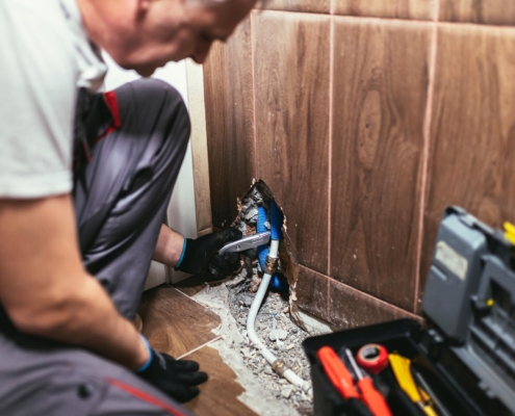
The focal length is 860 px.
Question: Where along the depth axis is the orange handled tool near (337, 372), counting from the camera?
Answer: 1.63 m

